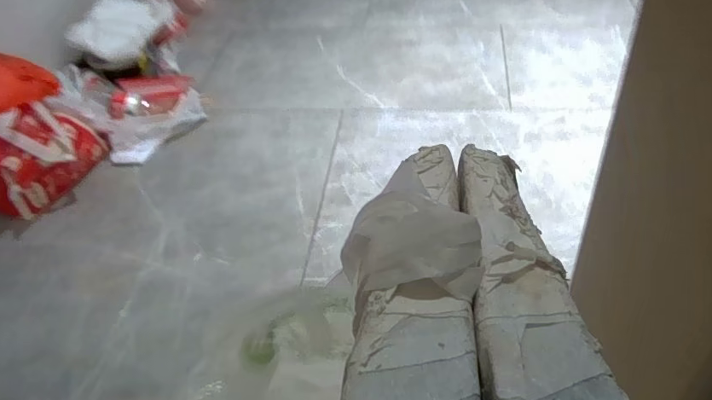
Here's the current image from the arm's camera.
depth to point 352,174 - 3.9 feet.
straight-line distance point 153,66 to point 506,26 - 3.2 feet.
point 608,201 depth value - 1.1 feet.
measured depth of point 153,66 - 4.9 feet.
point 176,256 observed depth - 3.6 feet.
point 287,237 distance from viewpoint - 3.6 feet.
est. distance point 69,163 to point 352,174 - 2.0 feet.
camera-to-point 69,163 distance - 4.0 feet.
